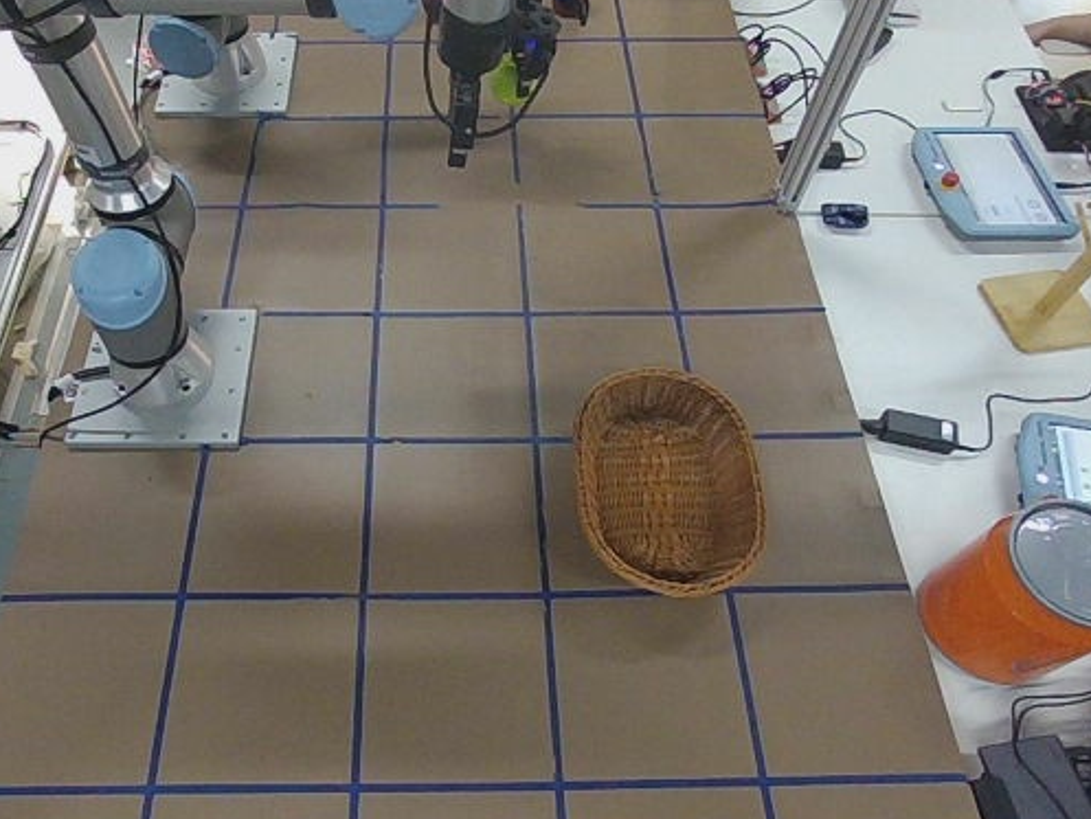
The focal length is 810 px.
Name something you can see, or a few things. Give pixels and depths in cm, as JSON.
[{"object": "black laptop charger", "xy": [934, 433], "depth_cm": 124.8}, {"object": "wooden stand", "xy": [1056, 308], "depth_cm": 136.3}, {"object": "orange bucket", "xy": [1045, 587], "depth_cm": 92.1}, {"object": "blue teach pendant", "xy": [984, 185], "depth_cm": 151.9}, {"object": "aluminium frame post", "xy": [870, 12], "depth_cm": 110.1}]
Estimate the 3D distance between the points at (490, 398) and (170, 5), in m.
0.665
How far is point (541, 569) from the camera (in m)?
1.084
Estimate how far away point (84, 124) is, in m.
0.960
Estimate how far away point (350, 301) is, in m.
1.314
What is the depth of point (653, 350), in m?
1.262
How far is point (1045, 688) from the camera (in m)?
1.072
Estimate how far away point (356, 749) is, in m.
0.969
